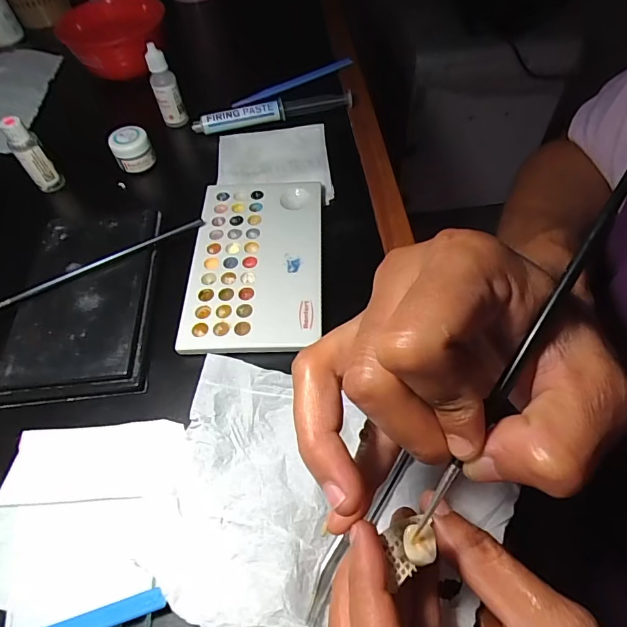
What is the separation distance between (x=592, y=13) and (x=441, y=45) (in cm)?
33.0

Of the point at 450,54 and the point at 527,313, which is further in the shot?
the point at 450,54

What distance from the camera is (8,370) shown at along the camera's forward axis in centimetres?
26.7

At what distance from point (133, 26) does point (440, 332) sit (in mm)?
503

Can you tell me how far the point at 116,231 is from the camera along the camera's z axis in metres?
0.33

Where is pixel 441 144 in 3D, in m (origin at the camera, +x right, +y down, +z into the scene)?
(0.359, -0.474, 1.222)

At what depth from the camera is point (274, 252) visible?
31.2 cm

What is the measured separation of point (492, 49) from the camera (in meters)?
1.04

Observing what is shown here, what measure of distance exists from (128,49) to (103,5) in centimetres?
7.0

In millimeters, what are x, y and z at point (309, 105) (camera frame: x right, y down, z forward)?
(-3, -195, 407)

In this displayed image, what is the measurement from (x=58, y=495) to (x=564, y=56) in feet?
4.24

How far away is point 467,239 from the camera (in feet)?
0.46

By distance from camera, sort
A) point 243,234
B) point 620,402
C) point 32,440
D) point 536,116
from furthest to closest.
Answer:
1. point 536,116
2. point 243,234
3. point 32,440
4. point 620,402

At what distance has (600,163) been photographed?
0.29 metres

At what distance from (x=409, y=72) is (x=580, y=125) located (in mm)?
848

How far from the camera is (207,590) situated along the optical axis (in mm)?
200

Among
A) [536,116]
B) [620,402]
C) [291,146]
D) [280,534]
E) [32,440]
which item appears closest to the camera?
[620,402]

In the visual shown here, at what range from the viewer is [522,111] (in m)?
1.15

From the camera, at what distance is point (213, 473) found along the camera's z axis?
0.23 m

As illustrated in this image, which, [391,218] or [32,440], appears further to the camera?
[391,218]

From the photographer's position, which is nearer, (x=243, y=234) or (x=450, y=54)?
(x=243, y=234)

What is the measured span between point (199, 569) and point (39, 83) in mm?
511

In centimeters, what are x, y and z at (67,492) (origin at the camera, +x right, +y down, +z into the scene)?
(-13.2, 9.6, 23.4)
